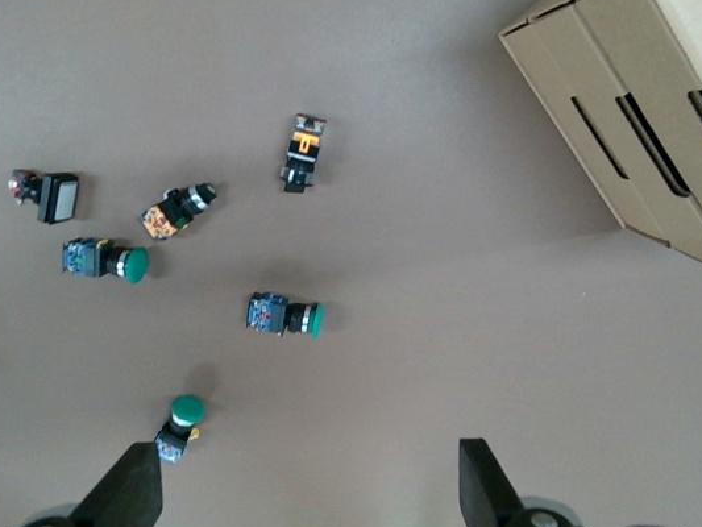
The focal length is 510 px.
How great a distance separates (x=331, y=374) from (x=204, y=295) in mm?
170

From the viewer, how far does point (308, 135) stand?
1.580ft

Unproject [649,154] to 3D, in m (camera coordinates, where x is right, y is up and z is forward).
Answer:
(0.217, 0.079, 0.370)

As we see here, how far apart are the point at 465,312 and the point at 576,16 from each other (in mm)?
321

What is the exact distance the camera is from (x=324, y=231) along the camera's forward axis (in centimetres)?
54.1

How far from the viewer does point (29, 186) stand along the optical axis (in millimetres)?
509

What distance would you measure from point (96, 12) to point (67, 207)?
19.3cm

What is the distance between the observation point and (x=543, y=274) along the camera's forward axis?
21.85 inches

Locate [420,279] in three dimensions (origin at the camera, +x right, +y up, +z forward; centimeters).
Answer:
(7.6, -1.8, 55.7)

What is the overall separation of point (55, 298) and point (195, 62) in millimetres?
304

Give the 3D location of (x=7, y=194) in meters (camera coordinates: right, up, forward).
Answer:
(-0.363, 0.073, 0.529)

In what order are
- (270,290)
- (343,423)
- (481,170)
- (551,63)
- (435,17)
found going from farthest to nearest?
(343,423) → (270,290) → (481,170) → (435,17) → (551,63)

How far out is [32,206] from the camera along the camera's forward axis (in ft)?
1.747

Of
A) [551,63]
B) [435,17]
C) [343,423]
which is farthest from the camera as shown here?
[343,423]

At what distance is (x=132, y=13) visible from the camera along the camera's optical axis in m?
0.480

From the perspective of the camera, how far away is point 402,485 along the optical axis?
0.635 m

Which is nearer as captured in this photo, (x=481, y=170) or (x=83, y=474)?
(x=481, y=170)

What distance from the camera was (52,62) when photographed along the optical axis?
492 millimetres

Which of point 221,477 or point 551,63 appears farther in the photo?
point 221,477

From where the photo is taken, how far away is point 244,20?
0.481 meters

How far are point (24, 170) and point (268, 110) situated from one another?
260 millimetres

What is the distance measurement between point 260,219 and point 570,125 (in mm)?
318

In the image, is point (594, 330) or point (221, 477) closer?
point (594, 330)
